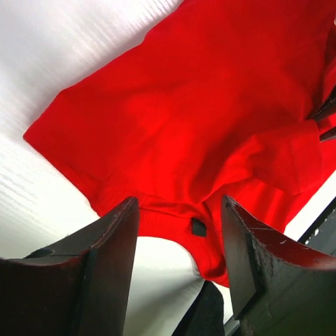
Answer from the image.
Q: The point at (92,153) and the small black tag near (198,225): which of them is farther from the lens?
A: the small black tag near (198,225)
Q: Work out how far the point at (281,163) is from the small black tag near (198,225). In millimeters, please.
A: approx. 94 millimeters
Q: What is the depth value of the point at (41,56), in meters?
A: approx. 0.169 meters
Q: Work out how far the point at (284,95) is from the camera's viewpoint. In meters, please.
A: approx. 0.248 meters
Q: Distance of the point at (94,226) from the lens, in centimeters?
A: approx. 10.1 centimeters
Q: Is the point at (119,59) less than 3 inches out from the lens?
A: no
